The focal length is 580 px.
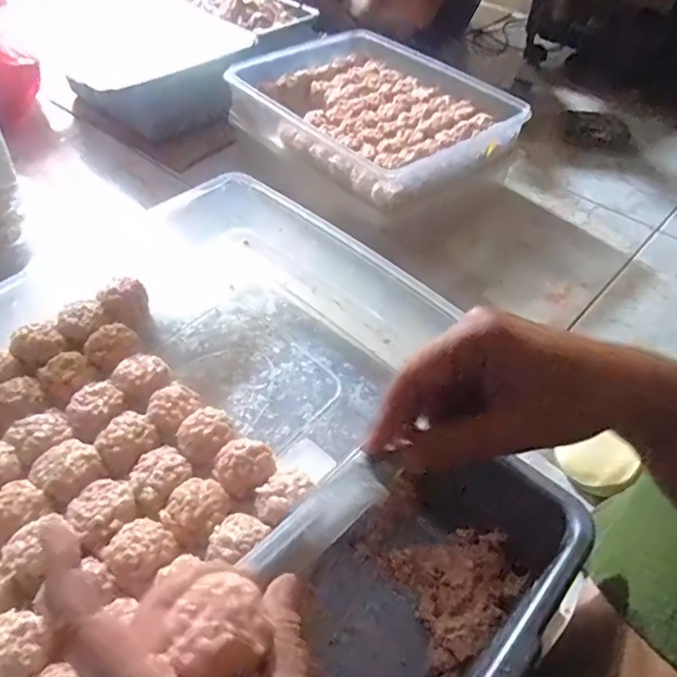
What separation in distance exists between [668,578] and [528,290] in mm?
446

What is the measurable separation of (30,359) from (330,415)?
22.3cm

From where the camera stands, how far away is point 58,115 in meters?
1.01

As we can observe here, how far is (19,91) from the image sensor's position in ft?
3.10

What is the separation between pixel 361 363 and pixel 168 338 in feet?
0.52

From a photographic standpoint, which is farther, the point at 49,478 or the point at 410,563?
the point at 410,563

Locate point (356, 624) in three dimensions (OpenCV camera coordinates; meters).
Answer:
(0.014, 0.222, 0.451)

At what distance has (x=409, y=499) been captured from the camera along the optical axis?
0.48m

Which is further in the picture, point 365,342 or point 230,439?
point 365,342

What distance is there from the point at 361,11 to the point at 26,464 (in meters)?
1.18

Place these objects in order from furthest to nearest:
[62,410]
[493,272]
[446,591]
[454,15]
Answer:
1. [454,15]
2. [493,272]
3. [446,591]
4. [62,410]

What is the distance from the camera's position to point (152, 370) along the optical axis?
0.43m

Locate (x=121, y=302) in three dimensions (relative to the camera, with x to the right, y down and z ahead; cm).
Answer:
(-17.3, -2.8, 46.5)

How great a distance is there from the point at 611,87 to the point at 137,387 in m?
1.51

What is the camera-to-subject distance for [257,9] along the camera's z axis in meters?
1.01

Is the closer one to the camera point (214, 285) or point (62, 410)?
point (62, 410)

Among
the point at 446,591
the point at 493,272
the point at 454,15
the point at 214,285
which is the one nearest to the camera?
the point at 446,591

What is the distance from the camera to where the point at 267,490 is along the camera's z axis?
1.189 ft

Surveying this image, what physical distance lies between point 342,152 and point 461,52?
71.2cm

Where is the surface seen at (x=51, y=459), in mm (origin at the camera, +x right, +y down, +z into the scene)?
(-184, 78, 374)

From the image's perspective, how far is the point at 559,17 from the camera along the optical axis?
1301mm

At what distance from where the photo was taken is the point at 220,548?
341 millimetres

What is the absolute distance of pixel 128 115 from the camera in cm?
96.9
